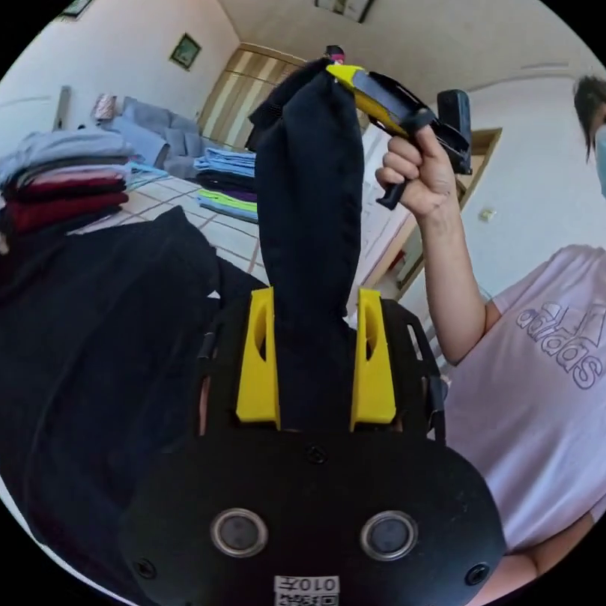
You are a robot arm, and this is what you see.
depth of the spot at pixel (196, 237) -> Roughly 57.7 cm.
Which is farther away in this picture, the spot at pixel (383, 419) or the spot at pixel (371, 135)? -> The spot at pixel (371, 135).
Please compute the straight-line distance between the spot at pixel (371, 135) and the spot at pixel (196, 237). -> Roughly 274.0 cm.
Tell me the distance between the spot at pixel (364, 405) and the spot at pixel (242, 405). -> Roughly 4.2 cm.
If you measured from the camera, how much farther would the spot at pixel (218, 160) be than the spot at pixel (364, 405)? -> Roughly 76.7 cm.
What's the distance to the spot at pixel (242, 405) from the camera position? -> Roughly 6.6 cm.
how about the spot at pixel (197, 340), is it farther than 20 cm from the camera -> Yes.
